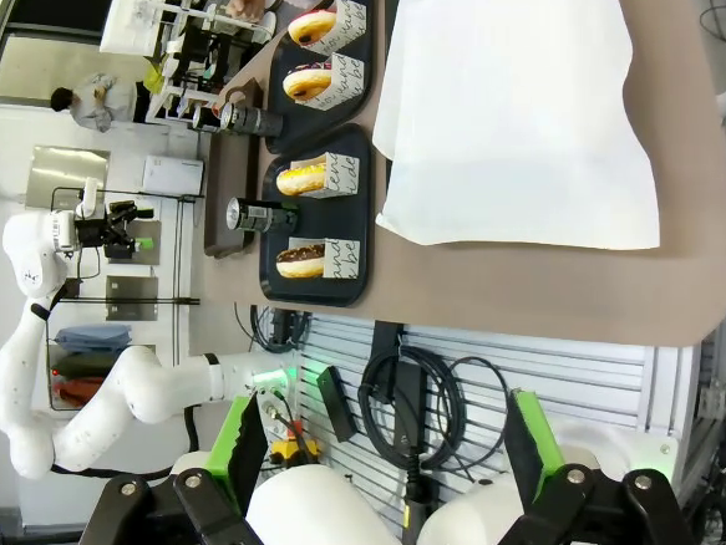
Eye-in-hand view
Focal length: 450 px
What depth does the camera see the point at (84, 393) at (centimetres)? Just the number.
351
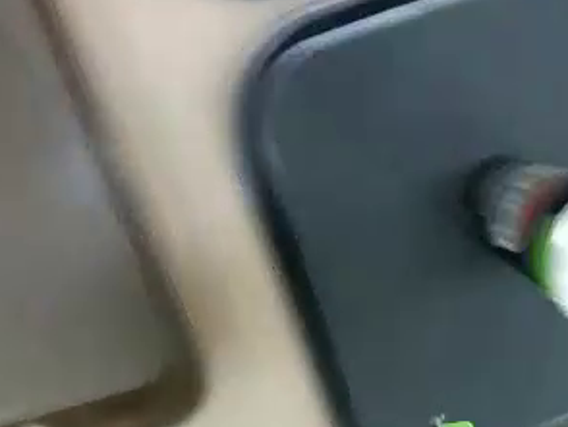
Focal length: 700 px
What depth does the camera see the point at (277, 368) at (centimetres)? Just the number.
36
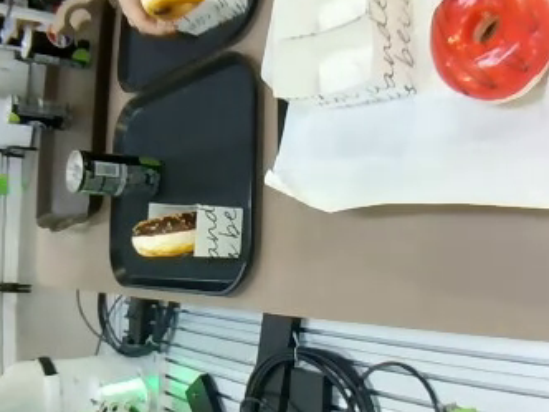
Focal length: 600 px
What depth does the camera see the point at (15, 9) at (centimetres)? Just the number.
275
